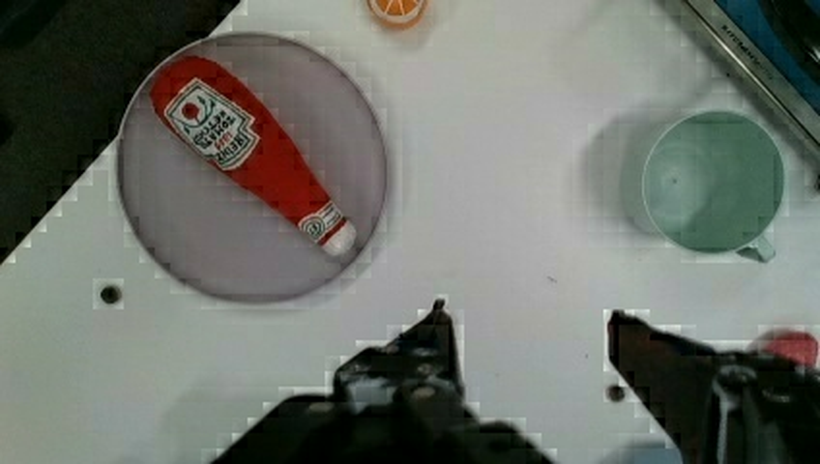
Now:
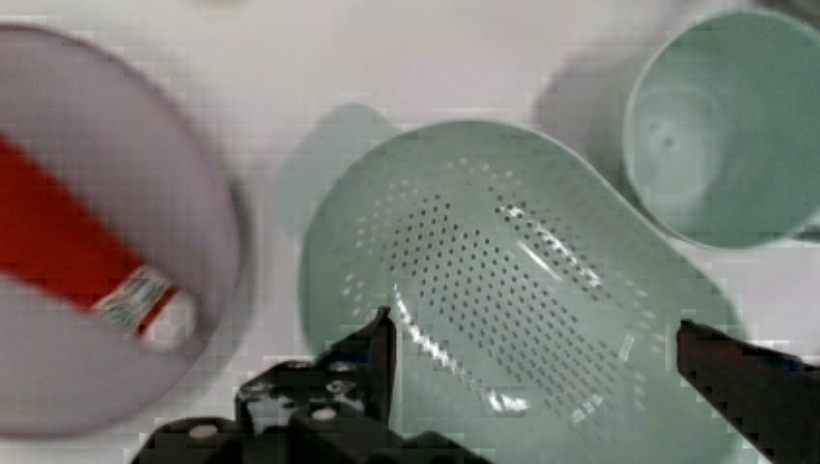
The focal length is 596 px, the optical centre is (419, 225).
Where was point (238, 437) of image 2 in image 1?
on the gripper
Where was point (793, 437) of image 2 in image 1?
on the gripper
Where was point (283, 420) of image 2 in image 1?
on the gripper
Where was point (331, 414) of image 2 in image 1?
on the gripper
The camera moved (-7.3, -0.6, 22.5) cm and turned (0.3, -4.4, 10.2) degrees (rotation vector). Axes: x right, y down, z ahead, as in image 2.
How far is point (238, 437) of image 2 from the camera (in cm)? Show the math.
Same point in image 1: it moves with the camera, so can't triangulate
Depth: about 9.6 cm
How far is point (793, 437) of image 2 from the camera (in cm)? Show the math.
Same point in image 1: it moves with the camera, so can't triangulate
Depth: about 12.1 cm
